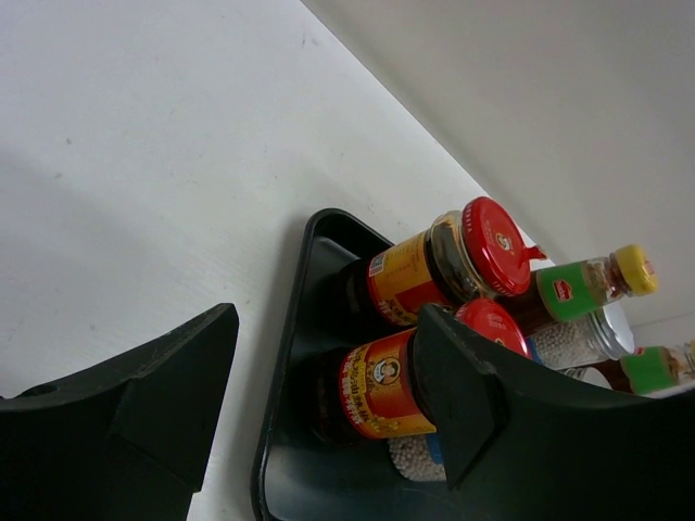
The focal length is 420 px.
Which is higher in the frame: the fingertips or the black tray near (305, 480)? the fingertips
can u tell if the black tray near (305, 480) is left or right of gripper left
